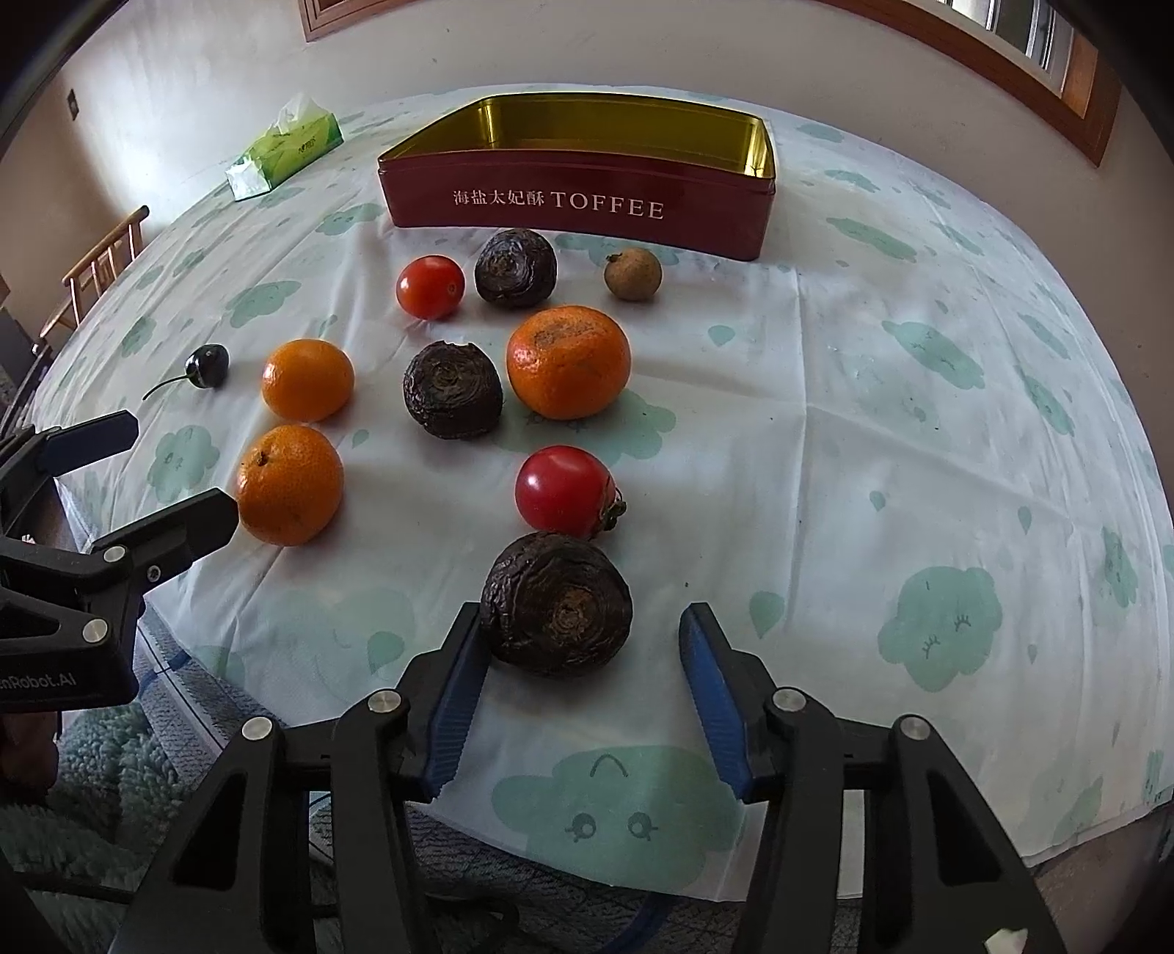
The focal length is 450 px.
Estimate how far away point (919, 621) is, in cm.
12.0
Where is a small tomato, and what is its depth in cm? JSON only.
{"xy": [430, 287], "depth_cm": 17.2}
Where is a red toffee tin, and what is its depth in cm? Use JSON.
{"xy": [588, 210], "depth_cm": 20.8}
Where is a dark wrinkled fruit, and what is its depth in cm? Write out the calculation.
Position in the image: (558, 613)
Endpoints: (481, 592), (632, 619)
Size in the image = √((632 − 481)² + (619 − 592)²) = 153 px
True size ≈ 3.8 cm
Distance = focal length × true size / size in the image = 450 × 3.8 / 153 = 11.2 cm
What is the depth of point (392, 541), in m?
0.140
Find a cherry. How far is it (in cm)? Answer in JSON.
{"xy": [208, 365], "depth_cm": 17.0}
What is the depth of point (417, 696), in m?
0.078
